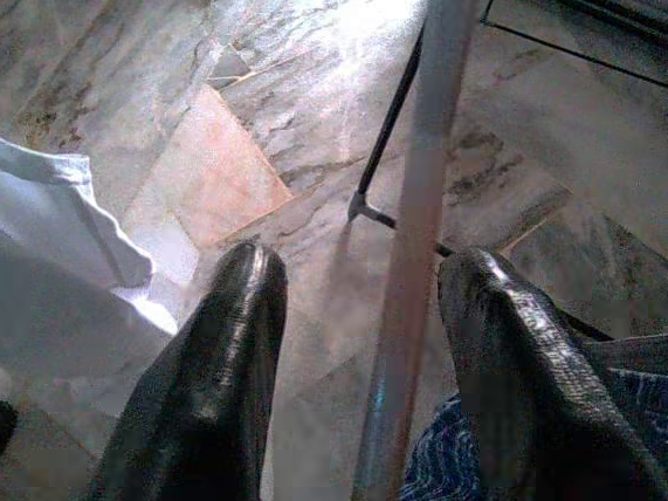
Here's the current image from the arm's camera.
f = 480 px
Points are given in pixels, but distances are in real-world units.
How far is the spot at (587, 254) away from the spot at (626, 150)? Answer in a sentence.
The direct distance between the spot at (587, 254) and the spot at (626, 150) works out to 0.254 m.
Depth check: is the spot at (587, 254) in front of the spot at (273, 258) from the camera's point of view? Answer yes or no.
No
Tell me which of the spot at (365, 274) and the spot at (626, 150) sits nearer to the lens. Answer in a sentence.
Of the spot at (365, 274) and the spot at (626, 150), the camera is closer to the spot at (365, 274).
